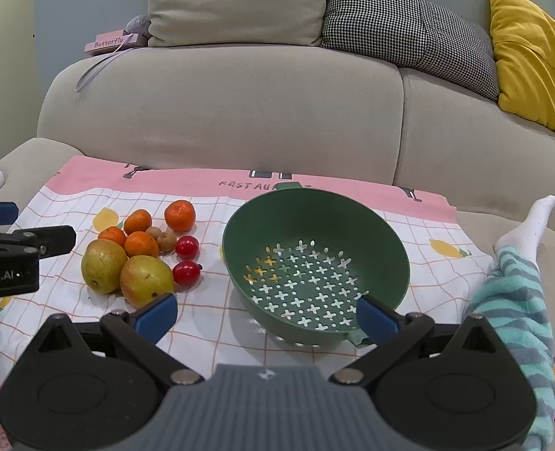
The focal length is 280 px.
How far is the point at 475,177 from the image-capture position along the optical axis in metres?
0.546

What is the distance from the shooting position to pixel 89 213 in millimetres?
414

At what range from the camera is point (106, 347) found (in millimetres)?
74

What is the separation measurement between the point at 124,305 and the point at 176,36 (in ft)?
1.931

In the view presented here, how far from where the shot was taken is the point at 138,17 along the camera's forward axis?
52.4 centimetres

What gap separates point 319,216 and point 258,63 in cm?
37.4

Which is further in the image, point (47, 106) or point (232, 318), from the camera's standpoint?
point (47, 106)

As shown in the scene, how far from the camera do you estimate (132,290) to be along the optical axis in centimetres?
26.0

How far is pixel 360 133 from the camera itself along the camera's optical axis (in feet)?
1.776

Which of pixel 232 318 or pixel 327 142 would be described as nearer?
pixel 232 318

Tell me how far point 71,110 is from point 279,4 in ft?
1.895

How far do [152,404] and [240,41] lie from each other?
2.184 ft

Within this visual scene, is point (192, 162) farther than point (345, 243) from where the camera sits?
Yes

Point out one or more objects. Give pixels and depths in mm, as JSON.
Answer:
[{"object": "green colander", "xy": [391, 248], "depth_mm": 302}]

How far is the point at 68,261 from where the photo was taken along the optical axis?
32.0 cm

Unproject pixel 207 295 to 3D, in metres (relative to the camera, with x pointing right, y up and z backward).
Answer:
(-0.082, -0.082, -0.311)

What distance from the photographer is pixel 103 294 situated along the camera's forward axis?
0.948 ft

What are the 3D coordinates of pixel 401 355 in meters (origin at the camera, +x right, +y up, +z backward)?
(0.034, -0.035, -0.064)
